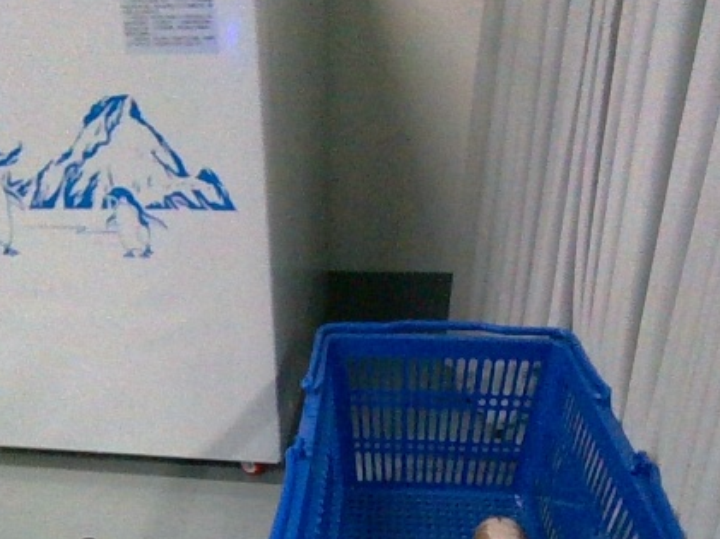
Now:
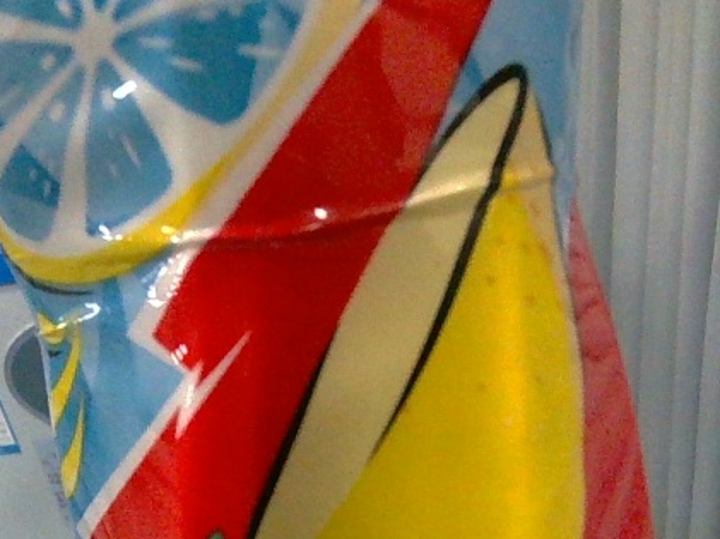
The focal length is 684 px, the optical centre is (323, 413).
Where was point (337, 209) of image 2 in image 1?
out of view
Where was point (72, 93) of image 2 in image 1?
out of view
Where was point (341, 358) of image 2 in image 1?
out of view
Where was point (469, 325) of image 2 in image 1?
out of view
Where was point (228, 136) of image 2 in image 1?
out of view
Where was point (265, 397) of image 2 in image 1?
out of view
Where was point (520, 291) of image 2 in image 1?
out of view
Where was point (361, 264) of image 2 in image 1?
out of view
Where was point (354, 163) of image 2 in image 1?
out of view
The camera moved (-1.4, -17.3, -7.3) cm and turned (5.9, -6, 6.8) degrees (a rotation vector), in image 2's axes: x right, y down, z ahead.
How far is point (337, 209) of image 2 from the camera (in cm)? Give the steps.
In image 1: out of view, so can't triangulate
Estimated depth: about 6.1 cm
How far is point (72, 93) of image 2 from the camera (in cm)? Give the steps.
In image 1: out of view, so can't triangulate
Estimated depth: about 6.1 cm
